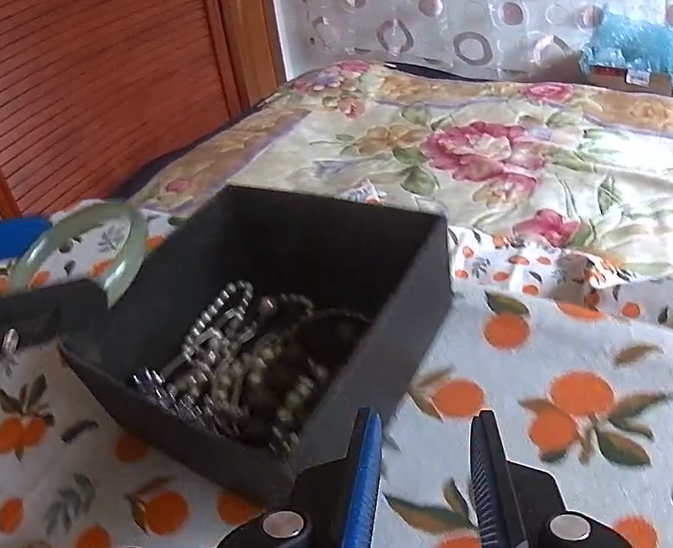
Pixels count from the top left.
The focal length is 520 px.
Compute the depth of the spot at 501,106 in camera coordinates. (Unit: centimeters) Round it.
Approximately 112 centimeters

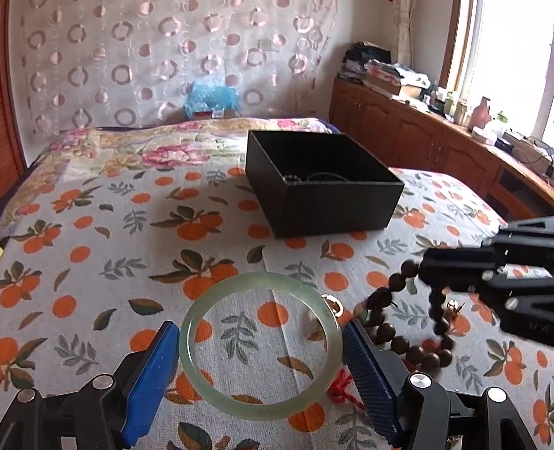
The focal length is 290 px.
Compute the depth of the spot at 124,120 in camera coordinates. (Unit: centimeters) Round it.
Approximately 173 centimeters

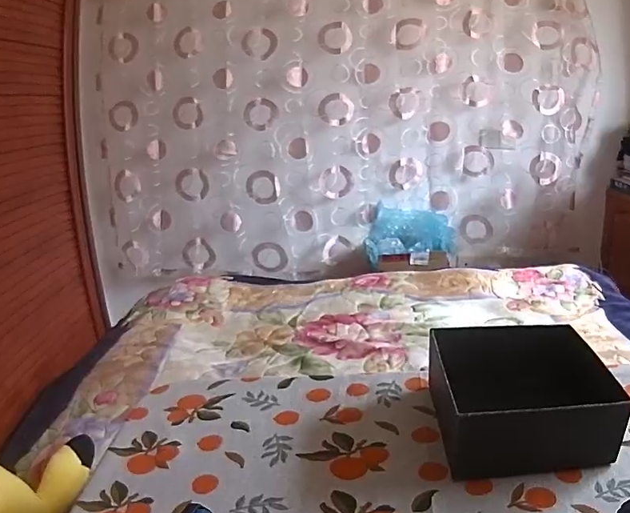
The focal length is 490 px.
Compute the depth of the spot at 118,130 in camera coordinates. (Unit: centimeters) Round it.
Approximately 210 centimeters

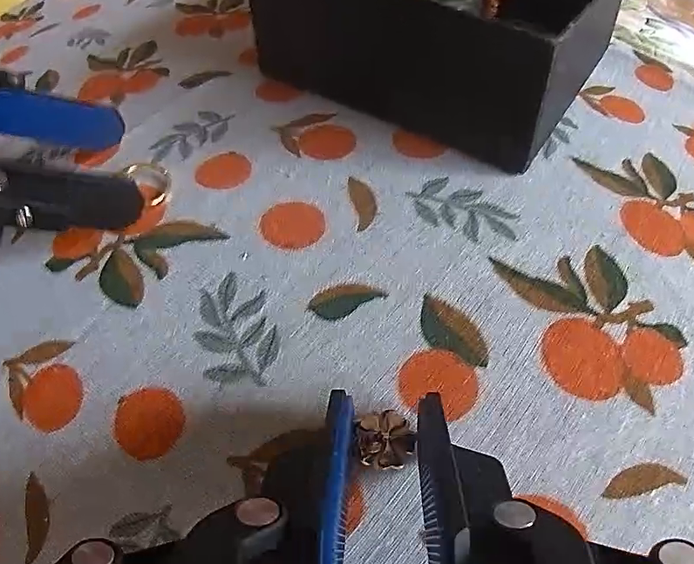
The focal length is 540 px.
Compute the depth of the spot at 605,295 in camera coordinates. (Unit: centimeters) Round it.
Approximately 15 centimeters

